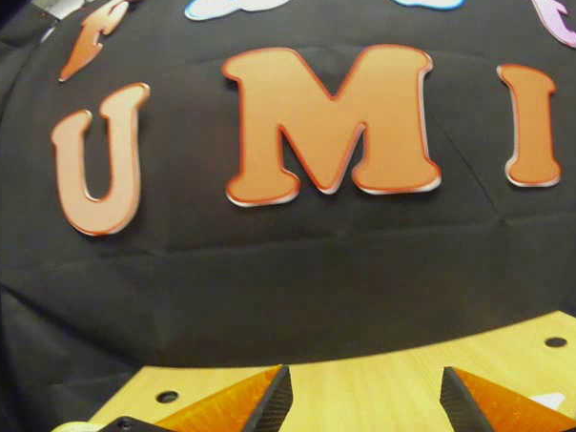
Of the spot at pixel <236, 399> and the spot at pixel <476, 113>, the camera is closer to the spot at pixel <236, 399>.
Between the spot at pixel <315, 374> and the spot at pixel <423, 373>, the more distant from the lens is the spot at pixel <315, 374>.
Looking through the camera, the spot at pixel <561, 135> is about 46.5 centimeters away.
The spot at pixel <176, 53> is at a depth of 54.5 centimeters.
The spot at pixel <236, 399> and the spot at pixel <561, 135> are 78.6 centimeters apart.
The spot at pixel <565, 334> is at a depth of 43.3 centimeters.
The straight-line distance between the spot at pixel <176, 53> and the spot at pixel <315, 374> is 83.9 centimeters.
